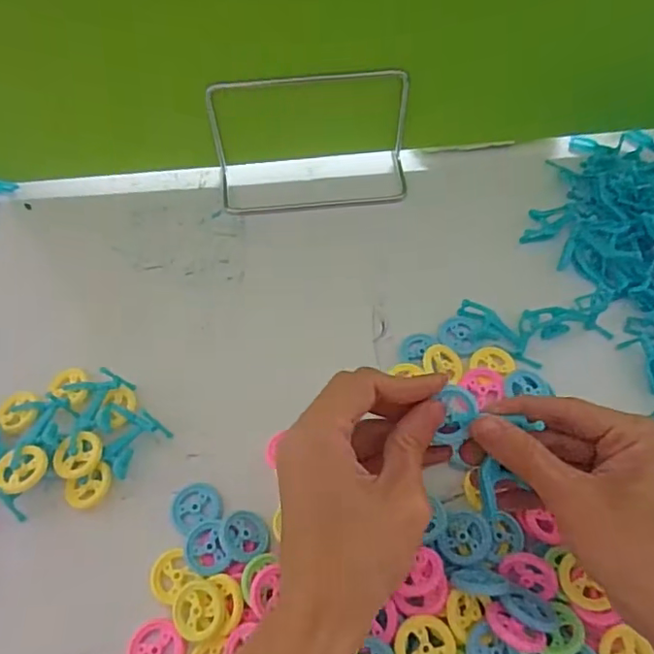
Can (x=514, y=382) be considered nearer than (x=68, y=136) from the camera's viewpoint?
Yes

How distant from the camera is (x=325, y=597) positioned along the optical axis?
230mm

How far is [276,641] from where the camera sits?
228mm

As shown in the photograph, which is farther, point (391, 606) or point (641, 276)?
point (641, 276)

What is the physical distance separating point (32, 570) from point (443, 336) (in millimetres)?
295

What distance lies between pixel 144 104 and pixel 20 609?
0.370 m

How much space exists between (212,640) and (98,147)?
36.6 centimetres

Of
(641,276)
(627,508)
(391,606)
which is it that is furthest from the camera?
(641,276)

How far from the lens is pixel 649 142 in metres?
0.486

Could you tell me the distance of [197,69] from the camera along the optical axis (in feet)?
1.589

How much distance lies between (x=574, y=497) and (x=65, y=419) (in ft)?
0.966

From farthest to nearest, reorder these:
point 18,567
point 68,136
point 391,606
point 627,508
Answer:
point 68,136 → point 18,567 → point 391,606 → point 627,508

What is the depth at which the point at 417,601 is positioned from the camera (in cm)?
30.2

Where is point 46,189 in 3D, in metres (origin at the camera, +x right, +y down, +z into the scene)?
(-0.235, -0.115, 0.482)

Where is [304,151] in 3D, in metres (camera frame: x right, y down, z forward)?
(-0.022, -0.165, 0.544)

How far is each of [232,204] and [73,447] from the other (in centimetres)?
21.9

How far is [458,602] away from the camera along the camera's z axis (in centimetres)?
29.7

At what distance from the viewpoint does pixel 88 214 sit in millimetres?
467

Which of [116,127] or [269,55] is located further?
[269,55]

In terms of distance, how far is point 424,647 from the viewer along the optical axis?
28.2 cm

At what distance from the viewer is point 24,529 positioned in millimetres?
341

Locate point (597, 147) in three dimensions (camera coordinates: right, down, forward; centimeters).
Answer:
(22.7, -15.1, 48.4)

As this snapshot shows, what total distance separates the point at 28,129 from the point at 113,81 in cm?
7.3
